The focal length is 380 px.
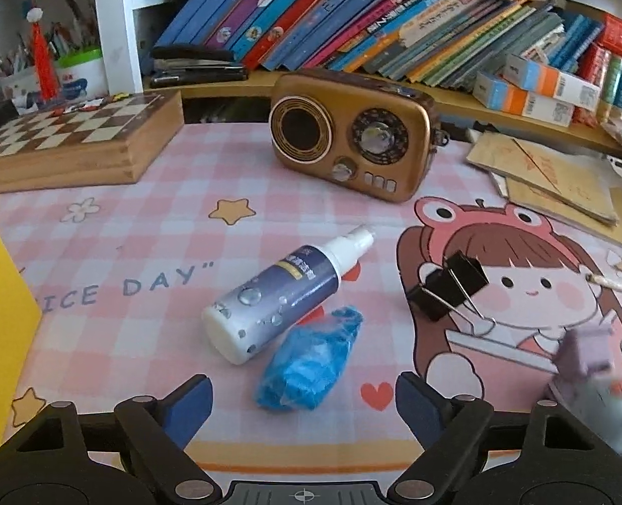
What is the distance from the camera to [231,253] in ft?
0.805

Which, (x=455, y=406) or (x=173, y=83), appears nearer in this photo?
(x=455, y=406)

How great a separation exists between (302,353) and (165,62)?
427mm

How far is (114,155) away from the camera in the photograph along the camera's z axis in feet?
0.958

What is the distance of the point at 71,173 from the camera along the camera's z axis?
11.81 inches

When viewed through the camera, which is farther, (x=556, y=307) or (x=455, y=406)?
(x=556, y=307)

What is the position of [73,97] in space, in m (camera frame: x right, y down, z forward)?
(-0.347, -0.239, 0.441)

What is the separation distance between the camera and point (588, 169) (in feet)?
1.288

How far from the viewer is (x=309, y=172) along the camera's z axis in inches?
12.46

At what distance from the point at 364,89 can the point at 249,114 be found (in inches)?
9.10

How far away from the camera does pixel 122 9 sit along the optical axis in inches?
12.70

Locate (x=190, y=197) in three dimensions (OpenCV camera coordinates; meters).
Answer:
(-0.098, -0.046, 0.295)

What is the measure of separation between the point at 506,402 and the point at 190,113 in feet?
1.499

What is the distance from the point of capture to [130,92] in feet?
1.289

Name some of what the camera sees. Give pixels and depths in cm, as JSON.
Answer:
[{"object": "blue wad", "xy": [308, 369], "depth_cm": 15.0}]

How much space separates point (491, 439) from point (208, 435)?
4.91 inches

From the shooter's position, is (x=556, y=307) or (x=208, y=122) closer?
(x=556, y=307)

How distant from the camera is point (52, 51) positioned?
0.483 m
